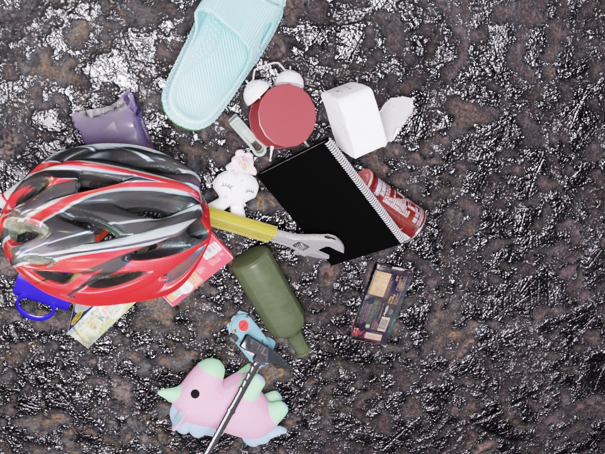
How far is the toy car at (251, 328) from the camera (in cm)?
99.3
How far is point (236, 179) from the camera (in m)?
0.893
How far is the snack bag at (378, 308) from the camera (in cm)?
102.5
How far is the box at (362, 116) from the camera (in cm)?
86.7
